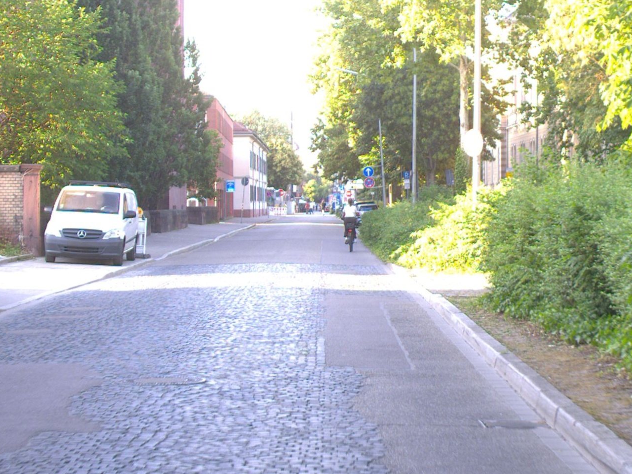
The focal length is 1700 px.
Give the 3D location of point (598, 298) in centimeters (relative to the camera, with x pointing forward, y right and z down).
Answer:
(1890, 315, 68)

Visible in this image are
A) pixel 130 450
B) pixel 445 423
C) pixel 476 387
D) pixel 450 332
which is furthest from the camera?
pixel 450 332

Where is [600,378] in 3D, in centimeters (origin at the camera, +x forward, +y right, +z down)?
(1497, 251, 124)

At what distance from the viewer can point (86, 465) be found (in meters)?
10.5

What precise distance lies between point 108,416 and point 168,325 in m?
9.54

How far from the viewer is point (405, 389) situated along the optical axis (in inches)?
599

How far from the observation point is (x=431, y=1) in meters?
51.4

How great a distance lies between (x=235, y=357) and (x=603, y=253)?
4064mm

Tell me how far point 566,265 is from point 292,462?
9327 millimetres

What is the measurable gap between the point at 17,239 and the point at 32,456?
32749 millimetres

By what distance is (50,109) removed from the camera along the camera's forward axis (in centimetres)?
4368

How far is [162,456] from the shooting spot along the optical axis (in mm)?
10997

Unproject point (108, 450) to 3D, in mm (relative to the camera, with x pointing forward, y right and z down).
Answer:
(11257, -1372, 1406)

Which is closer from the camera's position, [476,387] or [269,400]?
[269,400]

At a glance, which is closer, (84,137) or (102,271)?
(102,271)

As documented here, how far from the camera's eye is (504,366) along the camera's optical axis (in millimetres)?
17180

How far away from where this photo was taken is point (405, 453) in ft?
36.9

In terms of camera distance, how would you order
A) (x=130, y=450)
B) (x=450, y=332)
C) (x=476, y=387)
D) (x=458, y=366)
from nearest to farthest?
(x=130, y=450), (x=476, y=387), (x=458, y=366), (x=450, y=332)

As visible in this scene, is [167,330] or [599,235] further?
[167,330]

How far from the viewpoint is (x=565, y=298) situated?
19525 mm

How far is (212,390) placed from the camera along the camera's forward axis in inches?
572

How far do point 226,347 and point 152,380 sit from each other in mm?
3479

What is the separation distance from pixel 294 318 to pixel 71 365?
22.9ft
